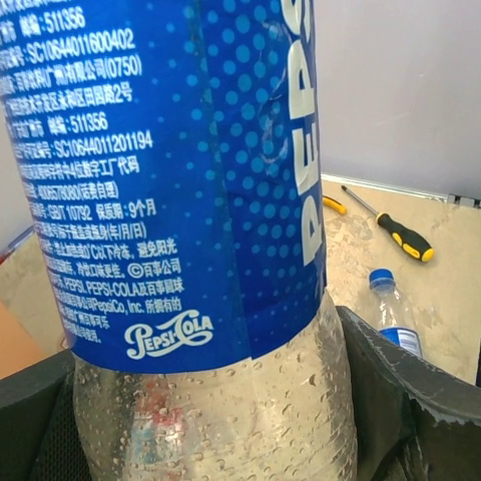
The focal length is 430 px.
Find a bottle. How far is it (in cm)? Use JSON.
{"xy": [159, 90], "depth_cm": 6.1}
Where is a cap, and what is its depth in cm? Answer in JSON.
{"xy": [381, 275], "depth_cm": 53.7}
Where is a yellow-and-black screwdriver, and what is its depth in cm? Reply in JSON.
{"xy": [407, 237], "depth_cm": 59.9}
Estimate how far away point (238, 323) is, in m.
0.076
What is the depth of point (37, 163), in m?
0.070
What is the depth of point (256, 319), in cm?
7.7
